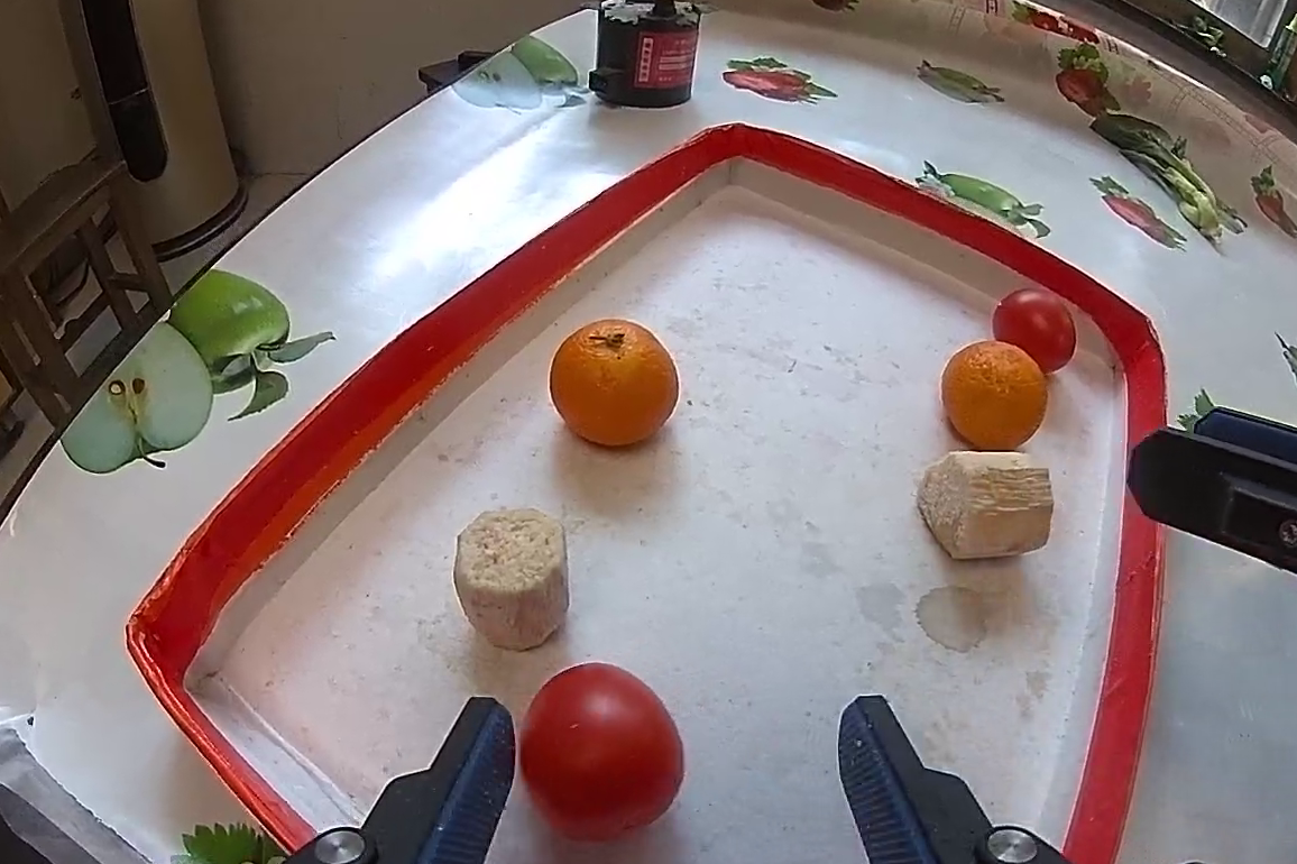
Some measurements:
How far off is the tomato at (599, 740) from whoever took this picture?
11.8 cm
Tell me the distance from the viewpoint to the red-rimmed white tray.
17.5 cm
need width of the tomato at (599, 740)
3.0 cm
